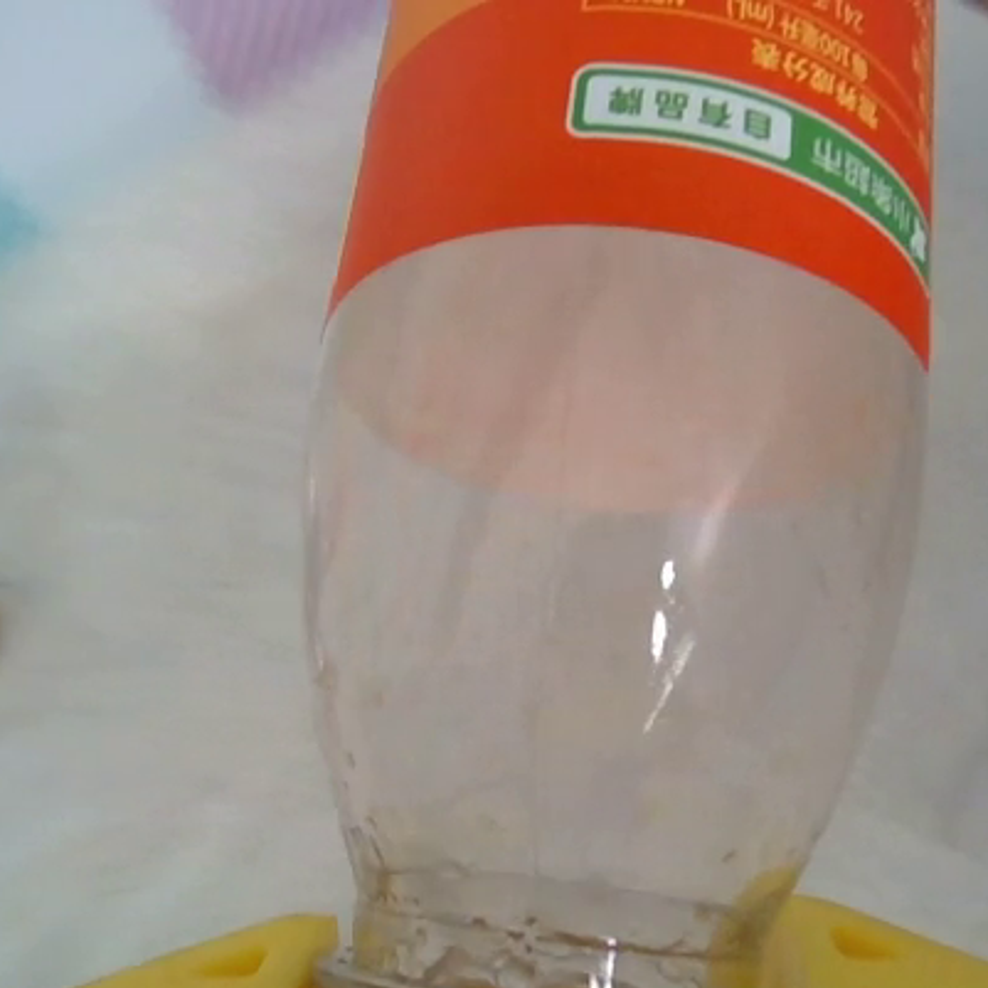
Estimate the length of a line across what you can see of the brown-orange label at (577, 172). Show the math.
Physical span ≈ 5.6 cm
Opposite edges: (363, 169), (929, 179)
Span in pixels = √((929 − 363)² + (179 − 169)²) = 566 px
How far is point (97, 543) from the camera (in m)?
0.311
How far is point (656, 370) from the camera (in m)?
0.080
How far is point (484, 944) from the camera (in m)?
0.072
